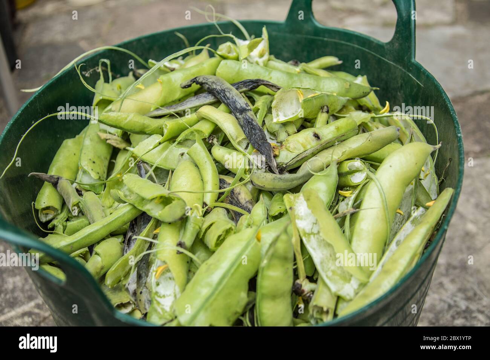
- How far does the camera sit from the pile of bean pod, in mm?
- 592 mm
- Need the pile of bean pod's length. I need it in mm.
- 350 mm
